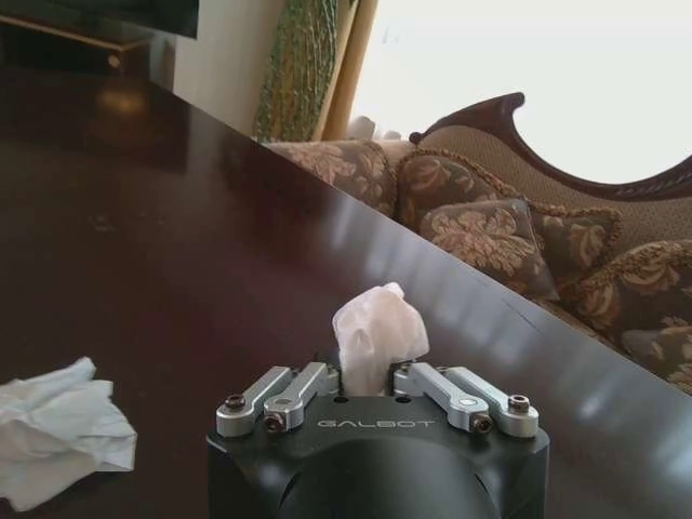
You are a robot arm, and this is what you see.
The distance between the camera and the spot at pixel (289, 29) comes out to 1.8m.
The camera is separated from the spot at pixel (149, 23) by 1.9m.
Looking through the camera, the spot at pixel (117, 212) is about 0.3m away.
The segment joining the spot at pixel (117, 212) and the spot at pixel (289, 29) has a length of 1.8m.
